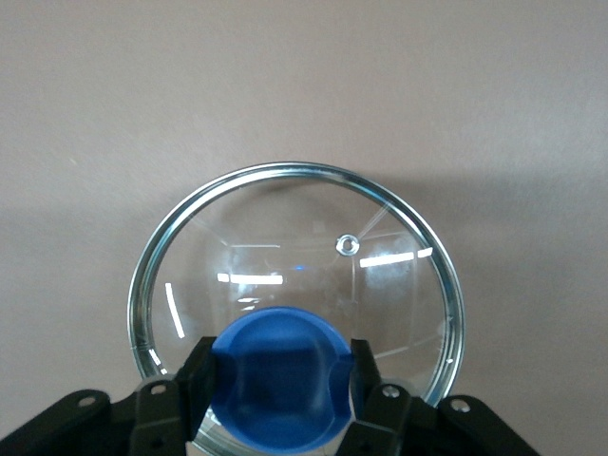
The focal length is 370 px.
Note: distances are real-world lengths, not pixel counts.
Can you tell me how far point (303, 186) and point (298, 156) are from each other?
22mm

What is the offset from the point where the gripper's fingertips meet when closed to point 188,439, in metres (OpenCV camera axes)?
(-0.029, 0.006, -0.044)

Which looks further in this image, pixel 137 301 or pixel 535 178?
pixel 535 178

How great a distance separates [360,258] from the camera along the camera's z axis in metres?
0.22

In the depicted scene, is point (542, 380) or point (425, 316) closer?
point (425, 316)

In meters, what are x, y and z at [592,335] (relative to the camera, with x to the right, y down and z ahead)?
(0.187, 0.068, 0.239)

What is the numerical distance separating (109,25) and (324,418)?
0.25 meters

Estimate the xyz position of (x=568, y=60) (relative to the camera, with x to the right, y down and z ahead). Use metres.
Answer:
(0.157, -0.103, 0.220)

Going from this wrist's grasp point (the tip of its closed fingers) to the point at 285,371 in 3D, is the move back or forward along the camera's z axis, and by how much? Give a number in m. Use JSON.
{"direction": "back", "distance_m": 0.020}

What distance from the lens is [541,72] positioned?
8.69 inches

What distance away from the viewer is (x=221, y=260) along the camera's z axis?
0.23 m

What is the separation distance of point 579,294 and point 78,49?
1.154 ft

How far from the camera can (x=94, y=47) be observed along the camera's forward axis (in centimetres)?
22.4

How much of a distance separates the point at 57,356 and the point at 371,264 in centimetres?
22.0

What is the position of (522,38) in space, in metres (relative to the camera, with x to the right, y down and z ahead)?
(0.129, -0.116, 0.219)

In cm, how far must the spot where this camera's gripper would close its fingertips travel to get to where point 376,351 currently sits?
8.2

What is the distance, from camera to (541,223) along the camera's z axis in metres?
0.23

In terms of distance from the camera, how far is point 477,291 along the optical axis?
0.777 ft

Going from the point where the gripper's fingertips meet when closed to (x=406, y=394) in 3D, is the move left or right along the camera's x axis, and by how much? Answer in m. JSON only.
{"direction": "right", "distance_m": 0.041}

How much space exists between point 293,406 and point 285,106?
6.58 inches

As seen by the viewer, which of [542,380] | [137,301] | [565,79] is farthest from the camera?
[542,380]

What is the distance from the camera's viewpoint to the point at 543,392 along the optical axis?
24.4cm

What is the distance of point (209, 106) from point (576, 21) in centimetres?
22.5

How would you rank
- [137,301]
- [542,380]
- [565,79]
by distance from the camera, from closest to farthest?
[137,301] < [565,79] < [542,380]

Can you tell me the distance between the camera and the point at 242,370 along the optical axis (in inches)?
5.65

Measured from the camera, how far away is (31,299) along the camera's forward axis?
0.800 ft

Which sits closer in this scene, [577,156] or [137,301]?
[137,301]
